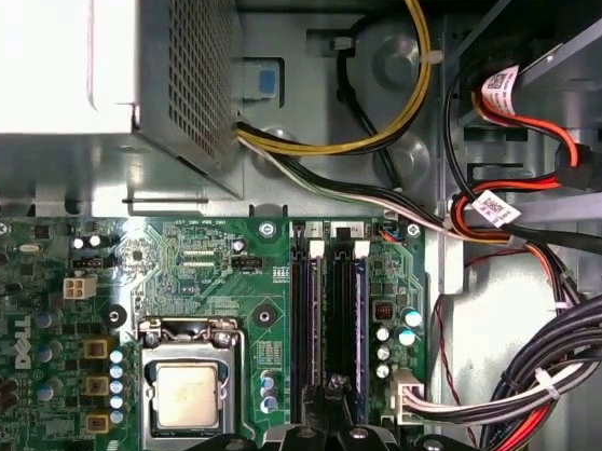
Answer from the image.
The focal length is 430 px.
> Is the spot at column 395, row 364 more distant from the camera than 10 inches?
nope
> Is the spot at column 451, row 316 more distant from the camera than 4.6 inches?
yep
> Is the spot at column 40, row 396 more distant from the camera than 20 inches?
nope
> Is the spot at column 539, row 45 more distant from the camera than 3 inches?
yep
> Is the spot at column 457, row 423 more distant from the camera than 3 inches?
yep
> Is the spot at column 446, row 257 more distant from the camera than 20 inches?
nope
